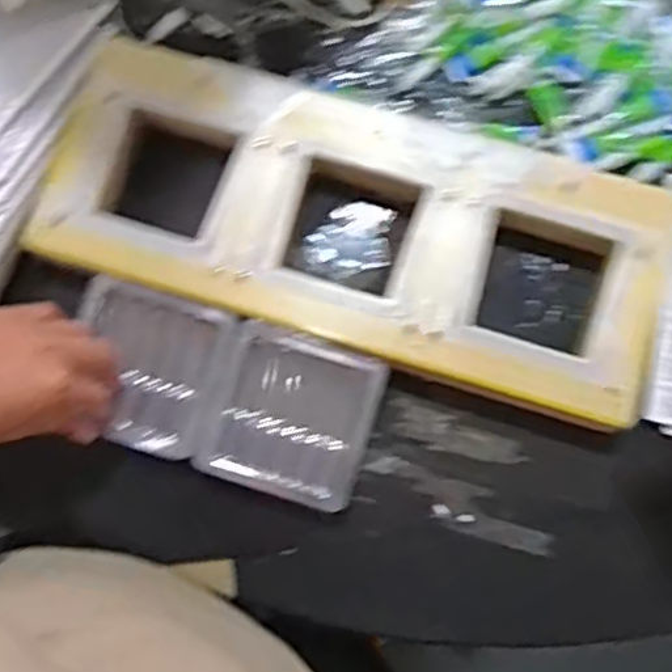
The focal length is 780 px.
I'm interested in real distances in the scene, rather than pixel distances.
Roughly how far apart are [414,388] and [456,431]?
4.1 centimetres

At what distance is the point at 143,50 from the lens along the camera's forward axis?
22.78 inches

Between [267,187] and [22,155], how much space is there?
17.4 cm

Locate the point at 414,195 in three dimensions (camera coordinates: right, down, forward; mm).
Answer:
(55, -99, 546)

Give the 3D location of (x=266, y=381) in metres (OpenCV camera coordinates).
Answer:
(-0.046, 0.031, 0.525)

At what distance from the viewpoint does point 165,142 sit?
561mm

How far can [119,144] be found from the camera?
21.80 inches

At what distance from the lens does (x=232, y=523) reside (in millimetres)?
530

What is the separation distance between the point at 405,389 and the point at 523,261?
0.418 feet

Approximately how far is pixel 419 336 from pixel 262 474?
0.139 metres

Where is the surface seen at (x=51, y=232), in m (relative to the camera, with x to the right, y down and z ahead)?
(-0.196, -0.072, 0.538)

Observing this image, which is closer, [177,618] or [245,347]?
[177,618]

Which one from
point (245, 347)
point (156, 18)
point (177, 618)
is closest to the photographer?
point (177, 618)

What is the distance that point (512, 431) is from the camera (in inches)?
21.40

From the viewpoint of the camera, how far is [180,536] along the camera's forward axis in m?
0.530

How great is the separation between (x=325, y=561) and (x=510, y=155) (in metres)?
0.306

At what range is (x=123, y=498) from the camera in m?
0.530

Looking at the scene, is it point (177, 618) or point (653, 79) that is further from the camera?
point (653, 79)

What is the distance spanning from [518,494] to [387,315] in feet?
0.498

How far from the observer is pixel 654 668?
4.104 feet

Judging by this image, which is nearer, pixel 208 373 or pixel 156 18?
pixel 208 373

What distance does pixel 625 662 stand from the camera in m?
1.258

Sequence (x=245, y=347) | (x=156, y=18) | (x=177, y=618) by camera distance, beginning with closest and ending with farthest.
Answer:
(x=177, y=618), (x=245, y=347), (x=156, y=18)
